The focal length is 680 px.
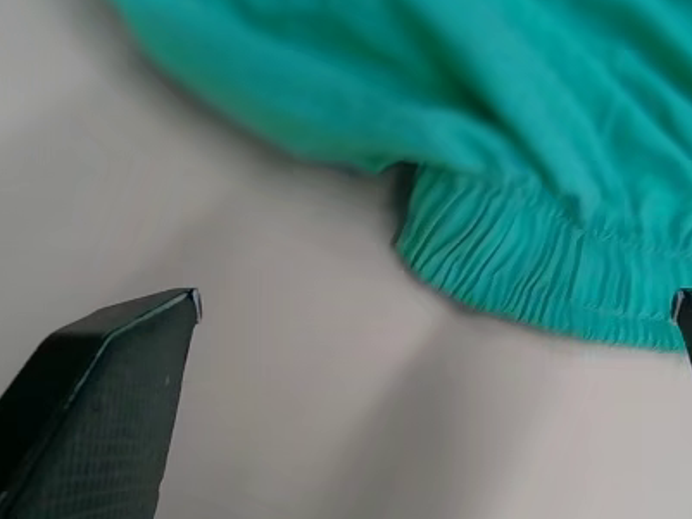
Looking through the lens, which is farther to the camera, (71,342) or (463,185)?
(463,185)

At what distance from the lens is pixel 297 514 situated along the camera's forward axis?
121 millimetres

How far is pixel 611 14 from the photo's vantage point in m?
0.162

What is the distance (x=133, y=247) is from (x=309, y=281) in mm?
35

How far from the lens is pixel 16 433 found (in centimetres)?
6.4

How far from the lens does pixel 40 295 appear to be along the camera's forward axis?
130mm

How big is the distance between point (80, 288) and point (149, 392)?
2.08 inches

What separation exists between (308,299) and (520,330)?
46mm

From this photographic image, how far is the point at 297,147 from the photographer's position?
13.7 cm

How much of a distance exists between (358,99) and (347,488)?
74mm

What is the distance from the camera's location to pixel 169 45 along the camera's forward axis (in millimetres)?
134

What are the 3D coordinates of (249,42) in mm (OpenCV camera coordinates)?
(-19, -42, 131)

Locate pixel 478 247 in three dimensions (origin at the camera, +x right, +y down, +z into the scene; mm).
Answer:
(28, -3, 140)

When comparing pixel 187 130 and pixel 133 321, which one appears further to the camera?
pixel 187 130

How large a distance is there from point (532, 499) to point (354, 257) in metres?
0.060

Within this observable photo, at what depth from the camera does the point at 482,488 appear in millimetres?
131

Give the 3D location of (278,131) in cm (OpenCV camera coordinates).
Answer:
(-1.3, -2.6, 13.6)

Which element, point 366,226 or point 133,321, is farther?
point 366,226

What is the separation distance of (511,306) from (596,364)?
0.076 ft

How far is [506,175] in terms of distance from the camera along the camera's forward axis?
13.8cm

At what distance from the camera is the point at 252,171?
5.80 inches
